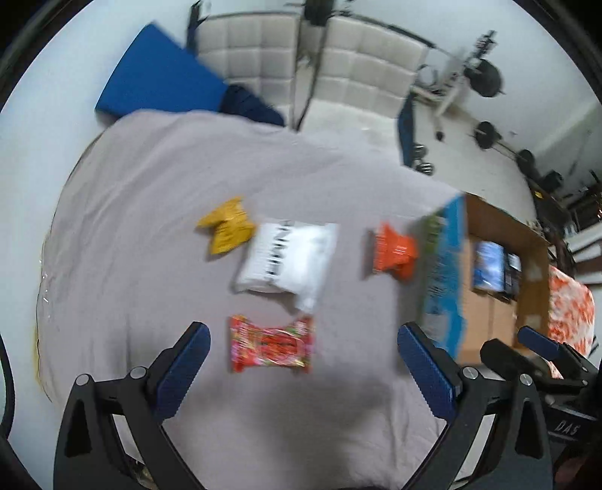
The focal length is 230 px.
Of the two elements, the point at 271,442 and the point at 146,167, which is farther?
the point at 146,167

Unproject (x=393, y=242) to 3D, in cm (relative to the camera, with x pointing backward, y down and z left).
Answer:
(-32.3, -2.1, -13.5)

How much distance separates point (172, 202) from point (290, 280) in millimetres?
229

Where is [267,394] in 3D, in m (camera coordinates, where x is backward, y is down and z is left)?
(-0.277, 0.192, 0.049)

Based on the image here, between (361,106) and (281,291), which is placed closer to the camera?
(281,291)

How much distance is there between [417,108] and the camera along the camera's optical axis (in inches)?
59.91

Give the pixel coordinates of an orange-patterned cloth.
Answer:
(570, 305)

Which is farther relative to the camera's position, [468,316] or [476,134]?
[476,134]

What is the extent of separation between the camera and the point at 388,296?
331 mm

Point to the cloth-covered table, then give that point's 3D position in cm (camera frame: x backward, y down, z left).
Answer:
(158, 189), at (-32.4, -11.3, 24.3)

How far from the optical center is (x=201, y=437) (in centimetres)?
24.6

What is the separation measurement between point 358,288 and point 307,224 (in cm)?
11.7

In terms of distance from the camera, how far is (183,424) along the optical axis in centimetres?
24.7

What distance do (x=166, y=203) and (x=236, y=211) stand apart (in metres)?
0.128

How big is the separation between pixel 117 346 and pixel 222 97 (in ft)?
2.687

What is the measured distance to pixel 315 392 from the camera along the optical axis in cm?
28.4

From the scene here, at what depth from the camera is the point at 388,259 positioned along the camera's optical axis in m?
0.316

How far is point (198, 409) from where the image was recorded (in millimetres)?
258

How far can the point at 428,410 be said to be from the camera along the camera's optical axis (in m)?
0.289
